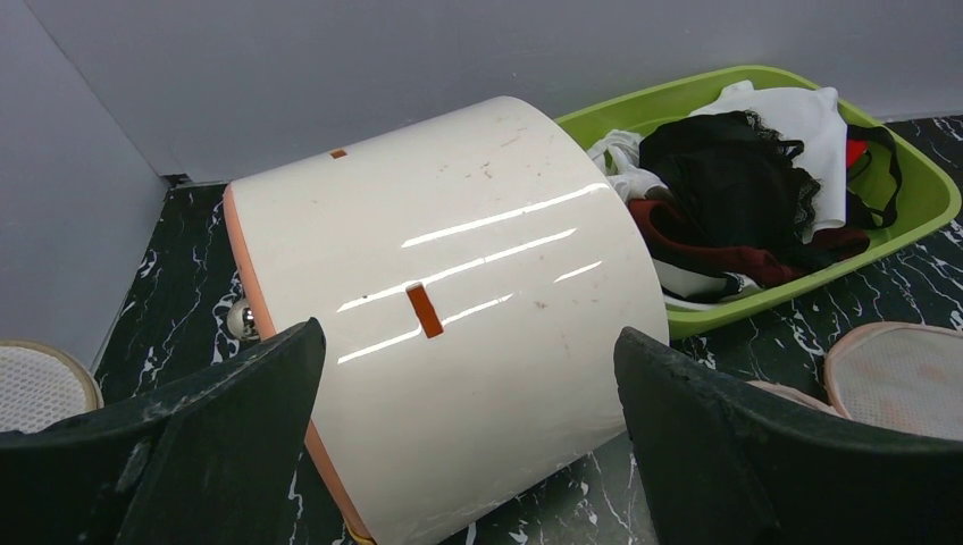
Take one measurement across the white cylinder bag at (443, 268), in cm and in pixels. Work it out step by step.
Physical size ≈ 19.8 cm
Edges: (387, 134), (534, 483)
Apparent size = √((534 - 387)² + (483 - 134)²) = 379 px
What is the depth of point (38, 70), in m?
0.47
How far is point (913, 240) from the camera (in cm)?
40.4
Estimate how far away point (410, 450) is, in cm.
19.7
